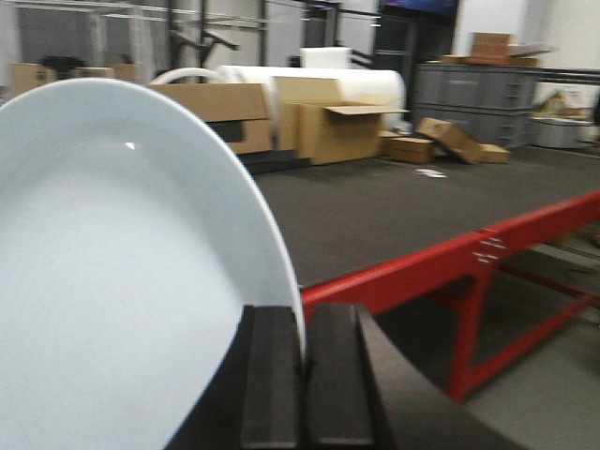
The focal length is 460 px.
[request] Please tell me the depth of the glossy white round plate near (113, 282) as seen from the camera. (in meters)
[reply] 0.176 m.
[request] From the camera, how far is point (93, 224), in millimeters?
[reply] 183 mm.
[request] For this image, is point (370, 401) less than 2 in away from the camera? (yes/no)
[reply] No.
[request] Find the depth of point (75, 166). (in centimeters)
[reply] 18.7 cm.
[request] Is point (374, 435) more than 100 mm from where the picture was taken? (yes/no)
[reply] No.
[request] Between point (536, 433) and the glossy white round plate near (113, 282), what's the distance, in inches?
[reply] 71.2 in.
